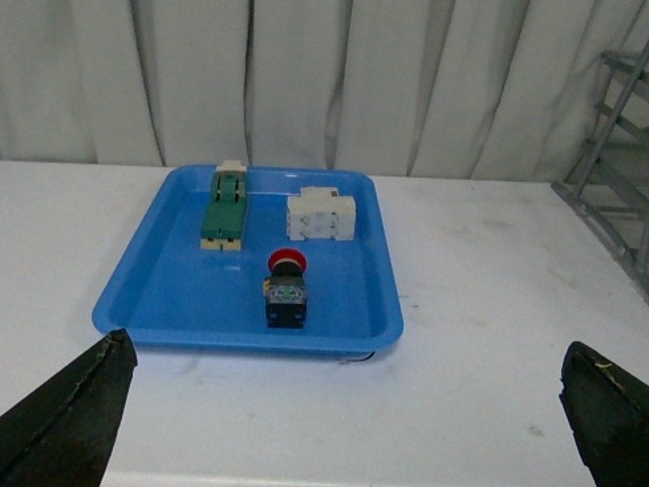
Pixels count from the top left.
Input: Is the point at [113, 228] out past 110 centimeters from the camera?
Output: no
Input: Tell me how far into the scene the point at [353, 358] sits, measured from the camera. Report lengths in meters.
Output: about 0.463 meters
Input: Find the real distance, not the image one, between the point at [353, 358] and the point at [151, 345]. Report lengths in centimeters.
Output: about 17.1 centimeters
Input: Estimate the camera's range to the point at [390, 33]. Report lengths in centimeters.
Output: about 63.1 centimeters
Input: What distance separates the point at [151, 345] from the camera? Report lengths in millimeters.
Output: about 433 millimeters
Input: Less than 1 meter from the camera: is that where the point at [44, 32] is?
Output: yes
